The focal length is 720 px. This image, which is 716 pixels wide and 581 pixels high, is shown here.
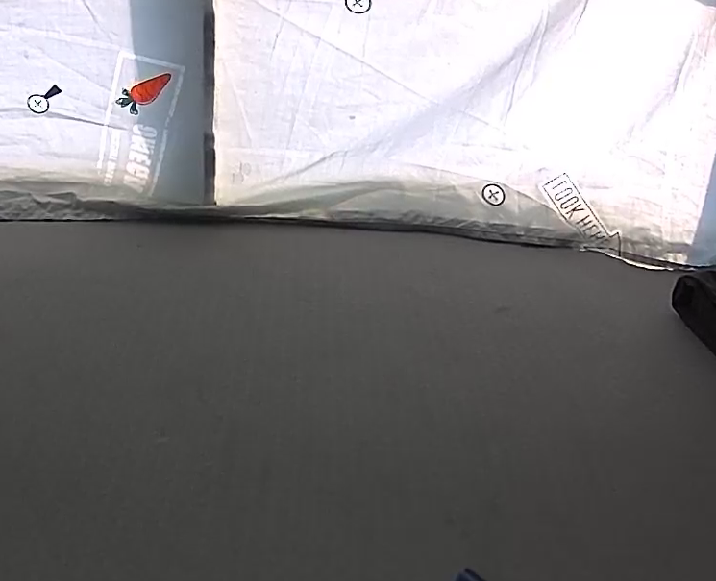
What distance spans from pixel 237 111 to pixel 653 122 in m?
0.531

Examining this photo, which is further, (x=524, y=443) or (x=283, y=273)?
(x=283, y=273)

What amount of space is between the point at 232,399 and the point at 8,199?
0.514 metres

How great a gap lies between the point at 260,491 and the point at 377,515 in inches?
3.25

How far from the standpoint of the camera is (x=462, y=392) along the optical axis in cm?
61.2

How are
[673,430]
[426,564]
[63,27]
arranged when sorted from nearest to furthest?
[426,564]
[673,430]
[63,27]

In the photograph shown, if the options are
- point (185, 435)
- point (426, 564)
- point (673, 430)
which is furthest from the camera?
point (673, 430)

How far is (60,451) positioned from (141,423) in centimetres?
6.8

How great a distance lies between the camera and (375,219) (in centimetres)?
91.2

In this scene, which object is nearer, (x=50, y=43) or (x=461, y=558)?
(x=461, y=558)

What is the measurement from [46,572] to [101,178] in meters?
0.603

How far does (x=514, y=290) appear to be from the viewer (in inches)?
31.28

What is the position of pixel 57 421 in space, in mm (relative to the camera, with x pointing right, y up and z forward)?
(-234, -99, 516)

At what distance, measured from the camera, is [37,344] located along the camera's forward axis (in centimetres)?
60.8

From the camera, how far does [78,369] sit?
1.898 ft

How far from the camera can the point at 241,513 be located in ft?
1.500

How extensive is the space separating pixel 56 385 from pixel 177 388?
4.09 inches

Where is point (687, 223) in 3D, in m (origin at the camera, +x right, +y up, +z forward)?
(0.464, 0.106, 0.928)

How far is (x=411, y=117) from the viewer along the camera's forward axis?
86.3 cm

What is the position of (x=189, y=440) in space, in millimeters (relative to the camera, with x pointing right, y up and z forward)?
(-125, -112, 516)

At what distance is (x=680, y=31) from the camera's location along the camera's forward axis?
80.9cm

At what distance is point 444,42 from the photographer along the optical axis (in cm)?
81.2

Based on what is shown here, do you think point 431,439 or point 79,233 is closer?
point 431,439
